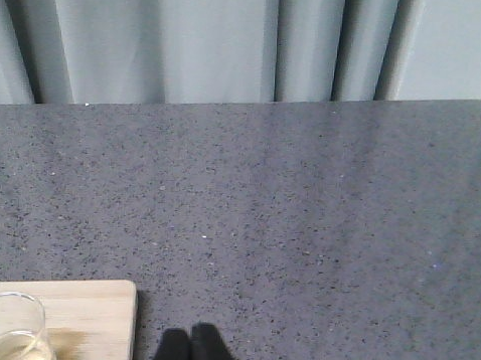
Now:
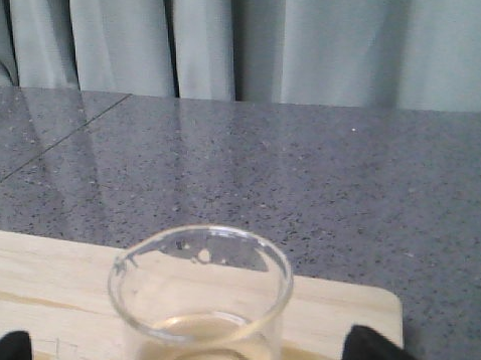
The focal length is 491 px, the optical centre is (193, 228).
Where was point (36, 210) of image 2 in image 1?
out of view
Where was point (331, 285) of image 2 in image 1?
[97, 284]
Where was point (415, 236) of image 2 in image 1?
[159, 228]
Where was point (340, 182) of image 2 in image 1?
[116, 186]
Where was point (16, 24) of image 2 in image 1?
out of view
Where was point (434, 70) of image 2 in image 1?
[184, 72]
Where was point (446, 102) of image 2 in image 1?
[196, 95]
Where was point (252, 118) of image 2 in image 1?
[50, 124]
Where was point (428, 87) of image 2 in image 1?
[182, 85]
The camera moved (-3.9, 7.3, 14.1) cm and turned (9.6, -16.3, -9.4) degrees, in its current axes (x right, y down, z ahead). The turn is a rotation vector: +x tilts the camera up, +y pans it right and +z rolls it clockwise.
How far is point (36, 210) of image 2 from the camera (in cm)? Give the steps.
In image 1: out of view, so can't triangulate
Depth ≈ 33.3 cm
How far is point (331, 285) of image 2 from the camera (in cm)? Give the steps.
In image 1: (97, 284)
Lens distortion: small
Corrected for the turn = (97, 284) rotated by (-9.6, 16.3, 9.4) degrees = (222, 363)
Parallax in x = 222 - 331 = -109 px
Pixels from centre = 222 - 193 = 29 px
Depth = (focal length * move right - pixels from centre * move ahead) / parallax = (491 * (-3.9) - 29 * 14.1) / (-109) = (-1914.9 - 408.9) / (-109) = -2323.8 / (-109) = 21.3 cm
